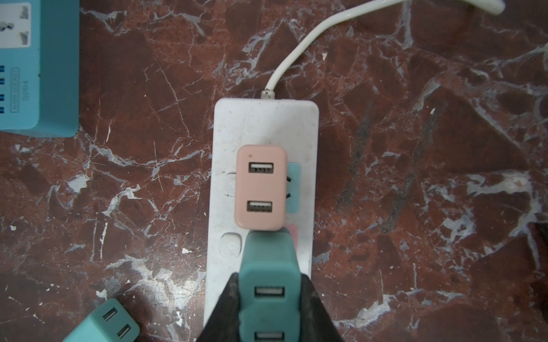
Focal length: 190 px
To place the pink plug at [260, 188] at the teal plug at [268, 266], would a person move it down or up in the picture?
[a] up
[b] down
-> [b]
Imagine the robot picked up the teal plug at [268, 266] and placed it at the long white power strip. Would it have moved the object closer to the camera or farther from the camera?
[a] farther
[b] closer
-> [a]
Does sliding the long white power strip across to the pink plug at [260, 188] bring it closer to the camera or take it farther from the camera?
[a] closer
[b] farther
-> [a]
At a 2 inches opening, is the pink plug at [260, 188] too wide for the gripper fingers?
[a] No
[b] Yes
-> [a]
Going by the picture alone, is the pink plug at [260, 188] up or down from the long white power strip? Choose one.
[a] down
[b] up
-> [a]
